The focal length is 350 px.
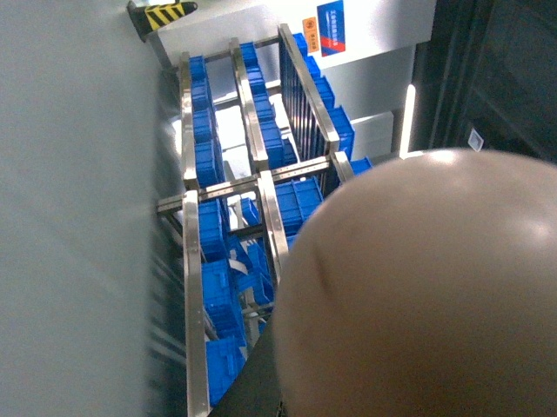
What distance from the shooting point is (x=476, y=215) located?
0.069 meters

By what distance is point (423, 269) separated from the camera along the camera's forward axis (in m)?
0.066

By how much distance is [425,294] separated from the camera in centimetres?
6.5

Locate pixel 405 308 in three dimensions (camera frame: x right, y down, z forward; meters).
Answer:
(0.022, 0.017, 0.065)

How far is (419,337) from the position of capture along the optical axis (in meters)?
0.063

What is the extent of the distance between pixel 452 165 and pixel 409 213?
17 mm

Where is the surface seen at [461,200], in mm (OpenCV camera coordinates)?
(36, -3, 71)

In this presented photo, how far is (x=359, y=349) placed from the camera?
68 millimetres

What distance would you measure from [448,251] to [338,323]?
26 millimetres

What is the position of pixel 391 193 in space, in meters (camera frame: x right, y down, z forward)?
(0.023, -0.005, 0.078)

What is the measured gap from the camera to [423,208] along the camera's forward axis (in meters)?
0.073

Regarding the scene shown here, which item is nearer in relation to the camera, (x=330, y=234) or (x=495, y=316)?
(x=495, y=316)

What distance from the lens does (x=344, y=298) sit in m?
0.072

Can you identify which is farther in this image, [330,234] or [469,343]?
[330,234]

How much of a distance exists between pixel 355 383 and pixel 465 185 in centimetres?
4.6

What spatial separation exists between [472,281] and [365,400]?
0.098 feet

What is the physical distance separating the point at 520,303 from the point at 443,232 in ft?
0.058

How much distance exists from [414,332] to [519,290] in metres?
0.019

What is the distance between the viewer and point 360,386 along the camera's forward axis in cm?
6.6

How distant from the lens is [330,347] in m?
0.072
